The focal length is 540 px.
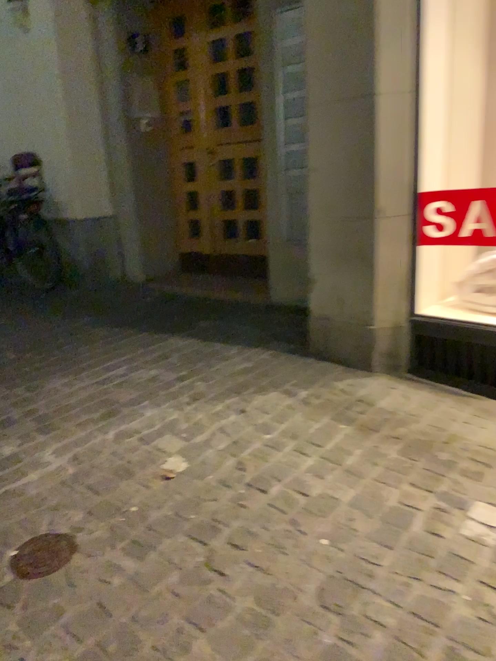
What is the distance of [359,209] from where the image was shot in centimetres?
258

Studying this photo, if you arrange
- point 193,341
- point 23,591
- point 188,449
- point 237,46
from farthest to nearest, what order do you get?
point 237,46
point 193,341
point 188,449
point 23,591

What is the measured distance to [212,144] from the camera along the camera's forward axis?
4.26m

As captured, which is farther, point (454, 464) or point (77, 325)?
point (77, 325)

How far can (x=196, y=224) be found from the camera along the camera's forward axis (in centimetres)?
456

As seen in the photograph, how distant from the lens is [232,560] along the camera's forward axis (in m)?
1.55

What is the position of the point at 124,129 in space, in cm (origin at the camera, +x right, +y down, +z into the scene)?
(-97, -154, 431)

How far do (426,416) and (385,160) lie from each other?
1168 mm

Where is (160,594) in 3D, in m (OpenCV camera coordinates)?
(-0.23, 0.72, 1.45)

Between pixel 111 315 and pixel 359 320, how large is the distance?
1.91 m

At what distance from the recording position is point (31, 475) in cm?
200

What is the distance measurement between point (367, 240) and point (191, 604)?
179 cm

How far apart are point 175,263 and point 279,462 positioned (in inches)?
121

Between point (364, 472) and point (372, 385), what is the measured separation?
73cm

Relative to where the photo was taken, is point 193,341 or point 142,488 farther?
point 193,341

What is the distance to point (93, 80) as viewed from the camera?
4.18 metres

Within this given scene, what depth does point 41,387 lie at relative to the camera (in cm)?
274

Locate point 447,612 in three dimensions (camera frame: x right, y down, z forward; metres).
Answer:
(0.50, 0.72, 1.36)

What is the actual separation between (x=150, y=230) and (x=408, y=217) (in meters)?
2.62

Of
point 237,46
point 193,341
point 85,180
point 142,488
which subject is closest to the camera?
point 142,488

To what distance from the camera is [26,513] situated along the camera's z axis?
5.87ft

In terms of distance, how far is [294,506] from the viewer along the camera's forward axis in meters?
1.77

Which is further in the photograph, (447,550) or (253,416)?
(253,416)
